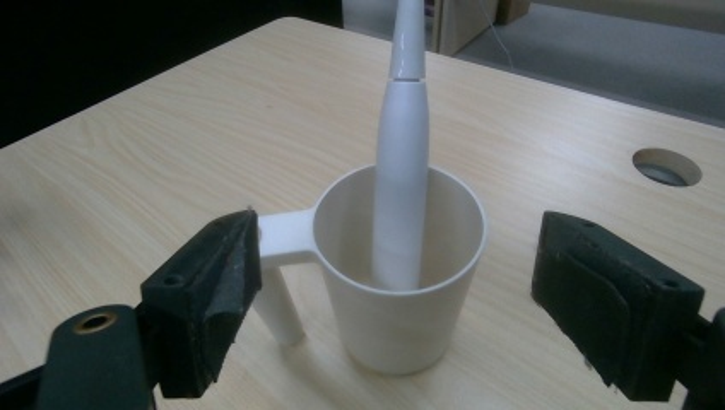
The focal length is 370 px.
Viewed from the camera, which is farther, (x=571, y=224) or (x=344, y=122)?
(x=344, y=122)

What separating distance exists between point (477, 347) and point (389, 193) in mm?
117

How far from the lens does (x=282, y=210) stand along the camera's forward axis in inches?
11.82

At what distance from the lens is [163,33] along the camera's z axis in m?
0.761

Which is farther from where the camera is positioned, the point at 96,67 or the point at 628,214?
the point at 96,67

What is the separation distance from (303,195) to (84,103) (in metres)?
0.641

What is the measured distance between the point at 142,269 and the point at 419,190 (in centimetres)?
22.0

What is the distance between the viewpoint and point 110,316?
61 mm

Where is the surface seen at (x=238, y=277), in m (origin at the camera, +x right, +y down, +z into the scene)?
(-0.028, 0.016, 0.083)

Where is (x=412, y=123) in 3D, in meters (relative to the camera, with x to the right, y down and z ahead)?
(0.021, -0.033, 0.154)

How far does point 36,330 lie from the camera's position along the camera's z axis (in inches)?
9.56

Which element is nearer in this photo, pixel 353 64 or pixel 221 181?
pixel 221 181

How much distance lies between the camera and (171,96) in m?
0.432

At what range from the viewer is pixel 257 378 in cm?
21.4

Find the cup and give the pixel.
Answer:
(402, 289)

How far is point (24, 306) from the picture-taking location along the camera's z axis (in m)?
0.255

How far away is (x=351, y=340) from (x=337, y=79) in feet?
1.067

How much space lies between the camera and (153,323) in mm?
64
